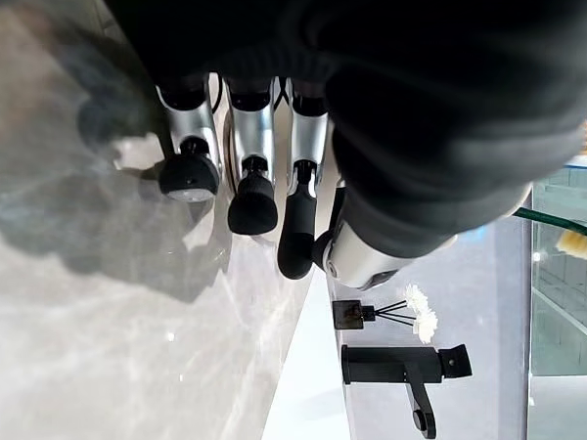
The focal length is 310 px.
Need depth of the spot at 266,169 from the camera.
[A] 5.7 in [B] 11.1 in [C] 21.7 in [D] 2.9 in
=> [A]
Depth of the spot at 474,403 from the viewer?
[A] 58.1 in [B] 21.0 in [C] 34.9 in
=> [B]
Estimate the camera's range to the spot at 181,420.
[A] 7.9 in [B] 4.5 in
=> [B]
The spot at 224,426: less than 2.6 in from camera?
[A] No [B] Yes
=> [A]
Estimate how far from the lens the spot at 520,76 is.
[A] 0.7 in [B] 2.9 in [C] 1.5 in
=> [C]
